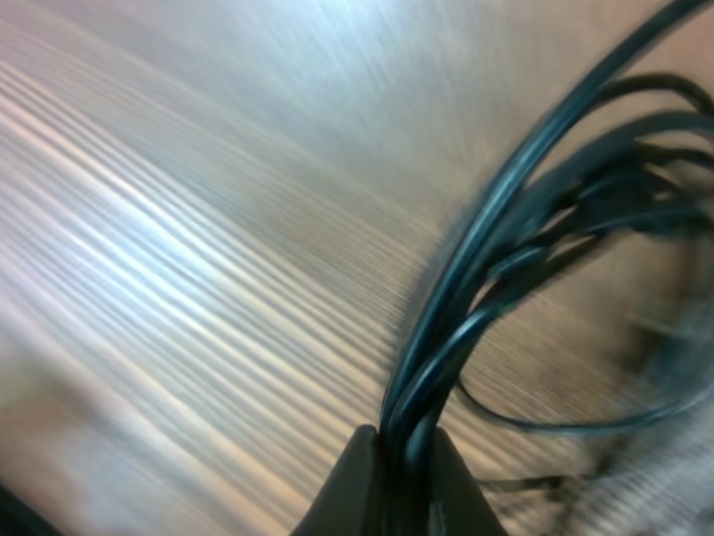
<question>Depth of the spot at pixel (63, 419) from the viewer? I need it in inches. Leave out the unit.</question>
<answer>11.3</answer>
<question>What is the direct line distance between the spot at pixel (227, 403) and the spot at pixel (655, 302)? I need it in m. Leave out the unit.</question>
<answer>0.185</answer>
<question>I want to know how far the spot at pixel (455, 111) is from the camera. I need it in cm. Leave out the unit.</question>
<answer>17.4</answer>
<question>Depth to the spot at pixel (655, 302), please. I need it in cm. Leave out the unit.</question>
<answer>16.1</answer>
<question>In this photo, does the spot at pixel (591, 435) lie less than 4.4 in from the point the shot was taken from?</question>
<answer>No.</answer>
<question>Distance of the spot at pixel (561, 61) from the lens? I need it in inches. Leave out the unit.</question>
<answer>6.2</answer>
